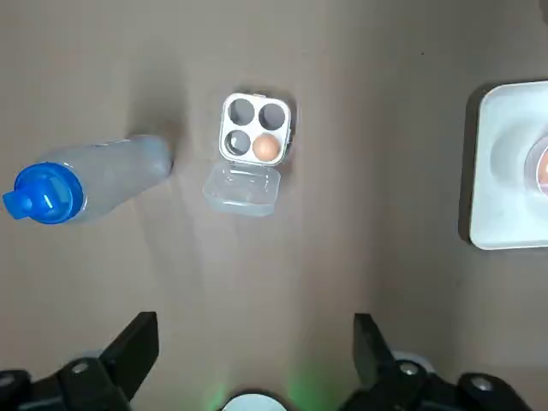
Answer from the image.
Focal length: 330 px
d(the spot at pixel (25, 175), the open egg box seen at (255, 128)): 296mm
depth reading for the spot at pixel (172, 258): 611mm
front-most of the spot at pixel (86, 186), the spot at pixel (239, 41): the spot at pixel (86, 186)
